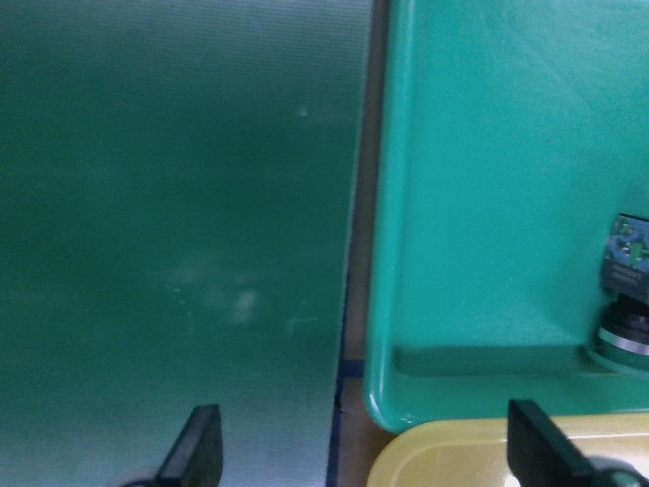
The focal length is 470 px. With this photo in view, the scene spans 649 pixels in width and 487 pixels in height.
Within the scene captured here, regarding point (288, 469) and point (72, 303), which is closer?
point (72, 303)

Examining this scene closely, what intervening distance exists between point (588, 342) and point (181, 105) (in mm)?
245

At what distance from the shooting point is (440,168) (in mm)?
228

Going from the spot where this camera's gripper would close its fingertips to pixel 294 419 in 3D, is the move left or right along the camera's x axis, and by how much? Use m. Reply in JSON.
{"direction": "left", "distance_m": 0.023}

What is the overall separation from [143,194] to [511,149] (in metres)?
0.17

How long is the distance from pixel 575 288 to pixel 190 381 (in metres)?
0.20

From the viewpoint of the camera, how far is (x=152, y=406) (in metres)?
0.16

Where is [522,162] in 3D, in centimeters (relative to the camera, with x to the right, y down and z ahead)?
(9.7, -4.0, 23.4)

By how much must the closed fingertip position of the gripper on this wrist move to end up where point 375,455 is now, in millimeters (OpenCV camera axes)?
(15, 59, 100)

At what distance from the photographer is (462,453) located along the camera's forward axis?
268 mm

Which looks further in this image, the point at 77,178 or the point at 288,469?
the point at 288,469

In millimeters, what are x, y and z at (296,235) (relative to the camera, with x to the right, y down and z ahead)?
(-10, -3, 156)

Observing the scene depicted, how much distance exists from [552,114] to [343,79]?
134mm

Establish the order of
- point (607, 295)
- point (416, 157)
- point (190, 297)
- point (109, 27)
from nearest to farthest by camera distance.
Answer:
point (109, 27), point (190, 297), point (416, 157), point (607, 295)

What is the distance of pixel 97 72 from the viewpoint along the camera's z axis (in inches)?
5.40

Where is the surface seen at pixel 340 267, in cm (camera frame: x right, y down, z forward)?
(0.5, 0.8, 16.1)

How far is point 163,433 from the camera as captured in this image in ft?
0.55

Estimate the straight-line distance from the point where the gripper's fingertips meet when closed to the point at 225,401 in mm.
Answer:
48

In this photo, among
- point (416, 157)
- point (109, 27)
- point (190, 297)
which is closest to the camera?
point (109, 27)

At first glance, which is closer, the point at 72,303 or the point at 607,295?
the point at 72,303

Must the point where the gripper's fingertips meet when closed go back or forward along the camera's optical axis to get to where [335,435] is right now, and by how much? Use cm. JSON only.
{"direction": "forward", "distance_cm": 9.5}

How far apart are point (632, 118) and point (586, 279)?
0.09m

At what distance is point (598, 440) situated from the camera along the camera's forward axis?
253 millimetres

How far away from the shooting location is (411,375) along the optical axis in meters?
0.25

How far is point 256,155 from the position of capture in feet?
0.49

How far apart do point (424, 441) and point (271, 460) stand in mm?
90

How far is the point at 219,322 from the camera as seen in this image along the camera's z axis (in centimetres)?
16.0
